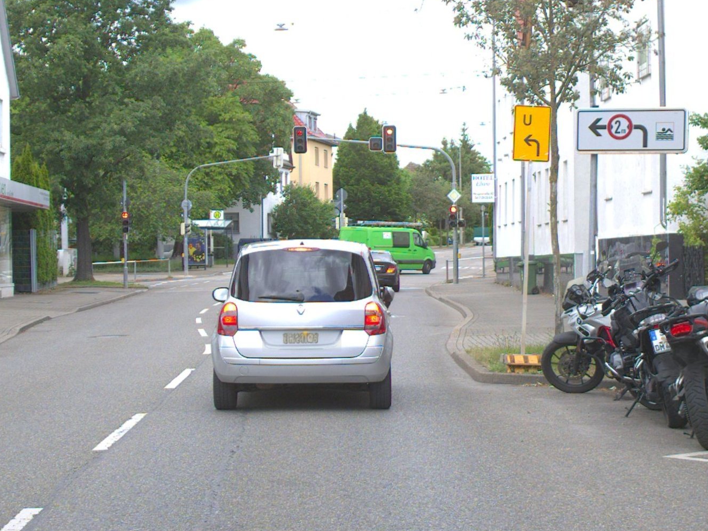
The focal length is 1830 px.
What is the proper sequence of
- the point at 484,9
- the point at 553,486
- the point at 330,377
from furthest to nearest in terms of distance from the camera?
the point at 484,9 > the point at 330,377 > the point at 553,486

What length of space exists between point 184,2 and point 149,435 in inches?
2494

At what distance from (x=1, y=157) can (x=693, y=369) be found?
135 feet

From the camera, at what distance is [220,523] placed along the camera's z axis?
1007 cm

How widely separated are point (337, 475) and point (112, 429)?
11.7 ft

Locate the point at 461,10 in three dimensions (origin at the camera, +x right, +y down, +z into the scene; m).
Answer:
(1.35, -3.18, 23.06)

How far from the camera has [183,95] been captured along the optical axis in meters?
73.8

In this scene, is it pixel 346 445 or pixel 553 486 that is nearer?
pixel 553 486

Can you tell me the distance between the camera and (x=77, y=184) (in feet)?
239

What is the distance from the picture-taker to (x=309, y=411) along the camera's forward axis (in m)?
17.0

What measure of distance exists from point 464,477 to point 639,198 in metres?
25.9

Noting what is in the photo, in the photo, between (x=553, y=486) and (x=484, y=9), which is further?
(x=484, y=9)

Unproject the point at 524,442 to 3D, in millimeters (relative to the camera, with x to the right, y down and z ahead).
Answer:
(1344, 1385, 14444)

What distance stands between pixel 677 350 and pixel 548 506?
3.58 m

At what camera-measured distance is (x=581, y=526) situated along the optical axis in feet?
33.4

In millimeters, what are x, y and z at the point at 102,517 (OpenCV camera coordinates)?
(-1414, 1407, 10287)

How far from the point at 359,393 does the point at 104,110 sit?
5672 cm

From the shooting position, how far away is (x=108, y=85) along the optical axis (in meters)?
75.9

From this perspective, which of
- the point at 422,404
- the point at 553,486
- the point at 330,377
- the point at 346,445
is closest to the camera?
the point at 553,486

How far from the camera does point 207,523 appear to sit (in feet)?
33.1

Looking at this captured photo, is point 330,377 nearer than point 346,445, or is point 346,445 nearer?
point 346,445

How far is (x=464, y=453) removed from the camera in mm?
13654

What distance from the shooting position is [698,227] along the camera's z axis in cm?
3273
